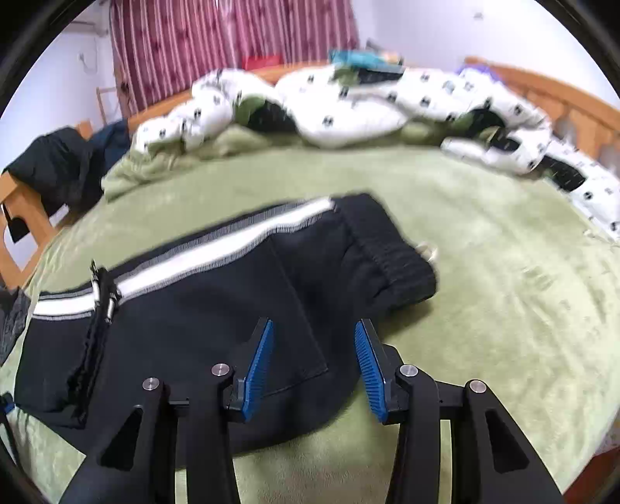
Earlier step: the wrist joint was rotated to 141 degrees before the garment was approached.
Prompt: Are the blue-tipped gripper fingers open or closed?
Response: The gripper fingers are open, with a gap between their blue tips.

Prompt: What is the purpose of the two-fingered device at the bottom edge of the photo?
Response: It is used to grasp and hold objects.

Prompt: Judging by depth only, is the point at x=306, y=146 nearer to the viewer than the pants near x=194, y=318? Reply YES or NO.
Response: NO

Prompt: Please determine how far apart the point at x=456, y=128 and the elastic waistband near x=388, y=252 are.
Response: They're about 53.8 centimeters apart.

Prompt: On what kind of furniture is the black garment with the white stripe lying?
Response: A bed

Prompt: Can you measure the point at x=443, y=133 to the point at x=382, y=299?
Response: Just about 58.8 centimeters.

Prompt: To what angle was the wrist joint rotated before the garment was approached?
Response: 141 degrees

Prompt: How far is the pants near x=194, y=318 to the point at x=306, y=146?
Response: Close to 53.1 centimeters.

